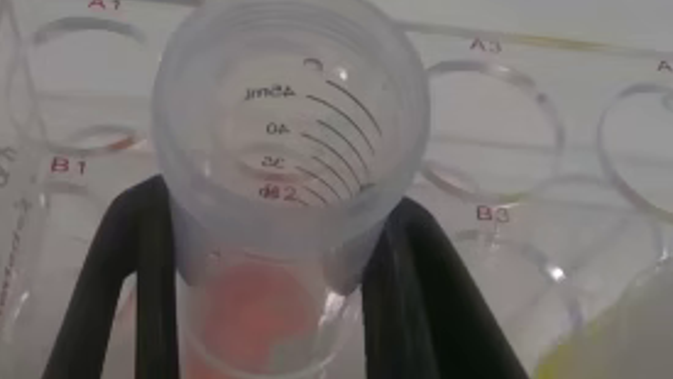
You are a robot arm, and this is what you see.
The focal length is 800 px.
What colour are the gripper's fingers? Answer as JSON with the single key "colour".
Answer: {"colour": "black"}
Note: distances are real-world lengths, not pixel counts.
Q: distance between the spot at <275, 326> and the spot at <309, 326>?
Answer: I get 0.6 cm.
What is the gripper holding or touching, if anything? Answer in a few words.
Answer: A clear plastic tube
Please estimate how far the spot at <255, 323> lies from the spot at <91, 314>.
Answer: Best guess: 3.1 cm.
Can you estimate how far the spot at <299, 125> is from the spot at <59, 272>?
Answer: ~10.0 cm
In this picture, how far from the camera is the spot at <255, 323>?
Answer: 12.0 cm, roughly.
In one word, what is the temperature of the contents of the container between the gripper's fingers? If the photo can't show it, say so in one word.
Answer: Unknown
